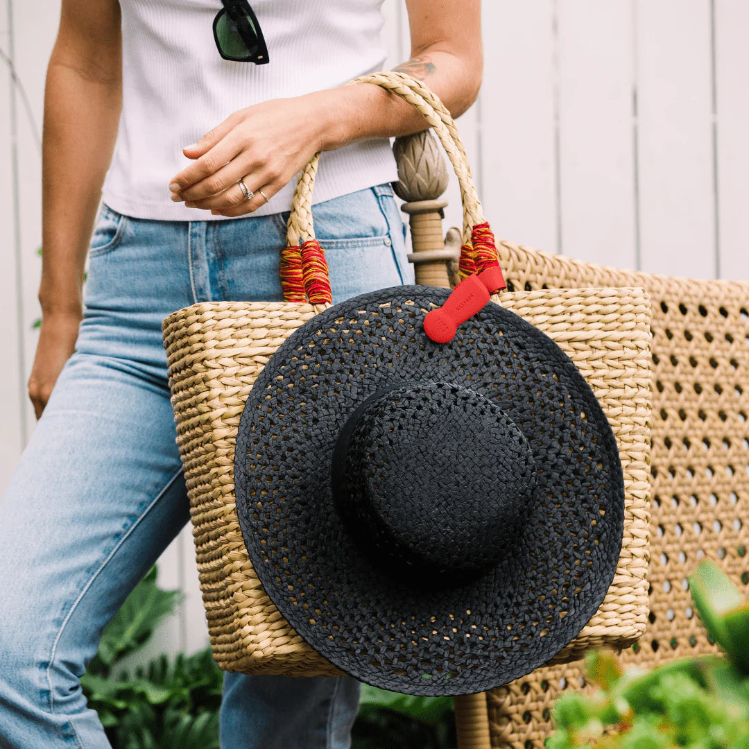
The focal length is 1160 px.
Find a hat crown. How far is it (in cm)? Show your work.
Pixel: (433, 479)
Edge pixels: (346, 422), (518, 536)
Size in the image = sqrt((518 - 346)**2 + (536 - 422)**2) = 206 px
Real size ~ 17.6 cm
Distance = focal length * real size / size in the image = 1160 * 17.6 / 206 = 99.1 cm
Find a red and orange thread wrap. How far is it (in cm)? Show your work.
Pixel: (480, 254)
Edge pixels: (478, 224), (489, 292)
Size in the image = sqrt((489 - 478)**2 + (292 - 224)**2) = 69 px
Real size ~ 7.0 cm
Distance = focal length * real size / size in the image = 1160 * 7.0 / 69 = 117.7 cm
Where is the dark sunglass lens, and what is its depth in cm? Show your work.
Pixel: (234, 35)
Edge pixels: (221, 10), (245, 56)
Size in the image = sqrt((245 - 221)**2 + (56 - 10)**2) = 52 px
Real size ~ 5.2 cm
Distance = focal length * real size / size in the image = 1160 * 5.2 / 52 = 116.0 cm
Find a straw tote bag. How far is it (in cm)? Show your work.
Pixel: (261, 327)
Edge pixels: (185, 467), (648, 349)
Size in the image = sqrt((648 - 185)**2 + (467 - 349)**2) = 478 px
Real size ~ 45.5 cm
Distance = focal length * real size / size in the image = 1160 * 45.5 / 478 = 110.4 cm
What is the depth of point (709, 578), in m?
0.635
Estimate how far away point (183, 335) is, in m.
1.086
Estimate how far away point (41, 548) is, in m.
1.113
